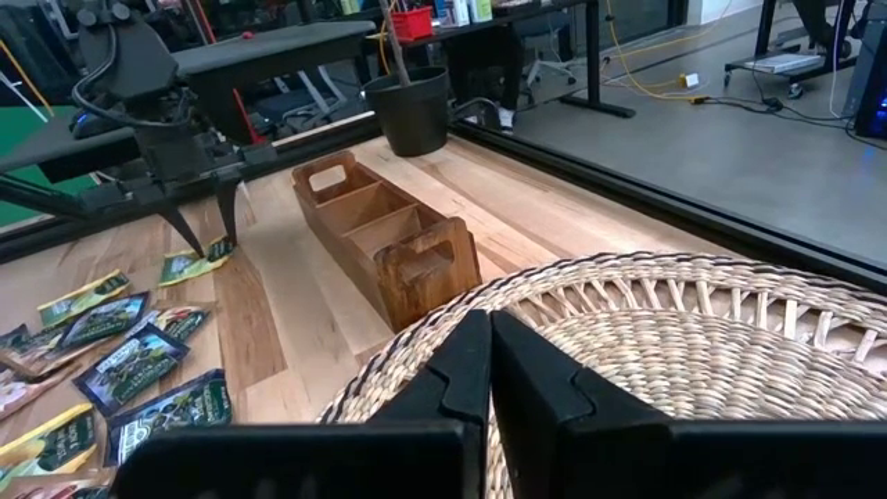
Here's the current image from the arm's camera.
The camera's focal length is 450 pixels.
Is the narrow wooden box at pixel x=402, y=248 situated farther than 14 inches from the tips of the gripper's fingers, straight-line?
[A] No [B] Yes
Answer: A
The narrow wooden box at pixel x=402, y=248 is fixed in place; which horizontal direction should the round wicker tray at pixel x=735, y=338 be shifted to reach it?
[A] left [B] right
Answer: A
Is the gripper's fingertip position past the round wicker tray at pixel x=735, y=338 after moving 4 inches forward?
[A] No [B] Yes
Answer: A
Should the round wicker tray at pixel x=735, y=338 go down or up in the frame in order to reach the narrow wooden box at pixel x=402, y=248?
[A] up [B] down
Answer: A
